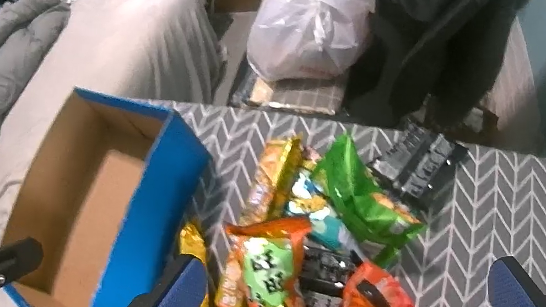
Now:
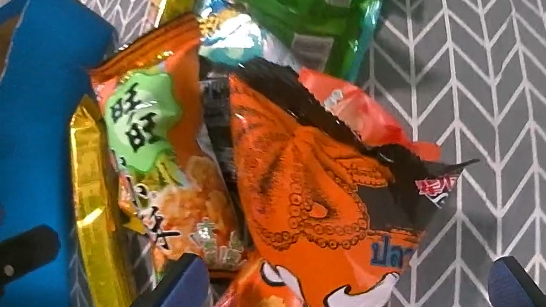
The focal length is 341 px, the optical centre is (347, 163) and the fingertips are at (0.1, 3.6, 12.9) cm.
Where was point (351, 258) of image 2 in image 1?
out of view
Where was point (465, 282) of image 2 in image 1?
out of view
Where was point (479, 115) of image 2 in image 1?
[456, 296]
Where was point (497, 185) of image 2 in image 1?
out of view
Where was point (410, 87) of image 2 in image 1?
[420, 274]
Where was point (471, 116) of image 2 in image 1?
[451, 296]
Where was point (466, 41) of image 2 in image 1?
[459, 248]
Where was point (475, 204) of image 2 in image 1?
out of view
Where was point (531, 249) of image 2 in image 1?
out of view
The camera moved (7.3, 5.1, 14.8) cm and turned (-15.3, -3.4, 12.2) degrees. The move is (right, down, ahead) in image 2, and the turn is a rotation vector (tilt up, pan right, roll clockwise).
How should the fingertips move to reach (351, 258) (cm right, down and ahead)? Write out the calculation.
Same point in image 1: out of view, so can't triangulate
Depth by eye ≈ 13.5 cm
Right of the camera = (x - centre x) · depth / focal length = (351 - 347) · 13.5 / 341 = 0.2 cm
Down from the camera = (y - centre y) · depth / focal length = (258 - 163) · 13.5 / 341 = 3.8 cm
From the fingertips = (right, down, depth) - fingertips = (0.2, 3.8, 13.5) - (0.1, 3.6, 12.9) = (0.1, 0.2, 0.6) cm
Between the fingers? maybe
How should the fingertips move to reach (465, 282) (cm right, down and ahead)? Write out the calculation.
Same point in image 1: out of view, so can't triangulate
Depth by eye ≈ 18.6 cm
Right of the camera ≈ 7.1 cm
Down from the camera ≈ 7.1 cm
From the fingertips = (right, down, depth) - fingertips = (7.1, 7.1, 18.6) - (0.1, 3.6, 12.9) = (7.0, 3.5, 5.7) cm
Between the fingers? no
